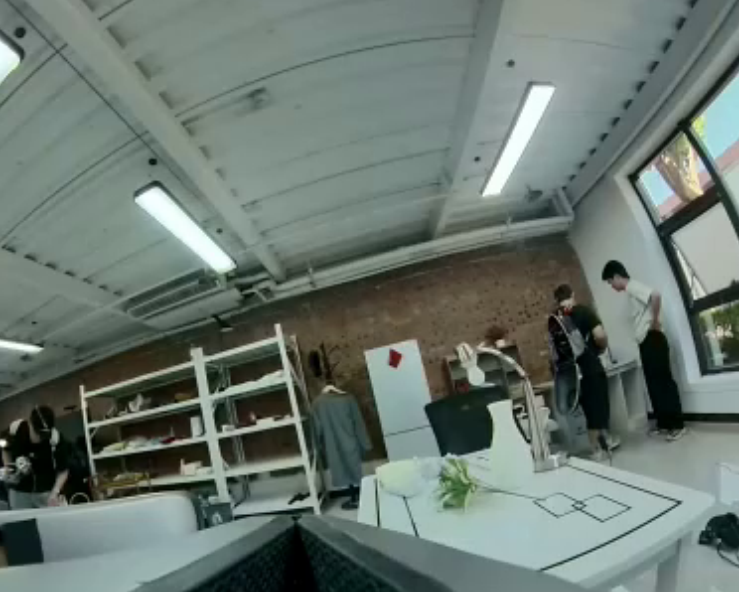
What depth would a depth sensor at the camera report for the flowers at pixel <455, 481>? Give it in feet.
2 ft.
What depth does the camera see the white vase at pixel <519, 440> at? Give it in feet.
2 ft.
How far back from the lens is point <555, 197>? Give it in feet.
12 ft.
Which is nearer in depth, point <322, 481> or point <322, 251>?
Point <322, 481>.
